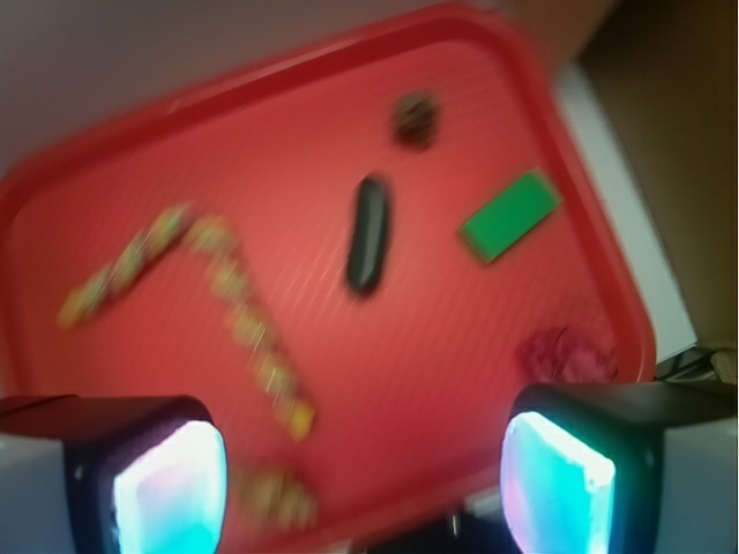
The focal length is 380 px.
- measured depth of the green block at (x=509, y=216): 0.24 m
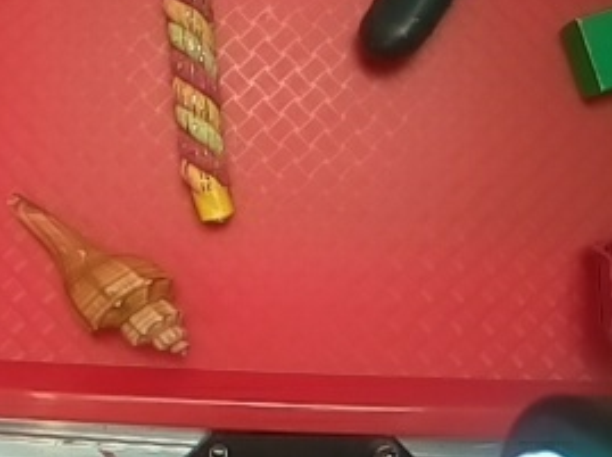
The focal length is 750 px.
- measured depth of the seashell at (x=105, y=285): 0.27 m
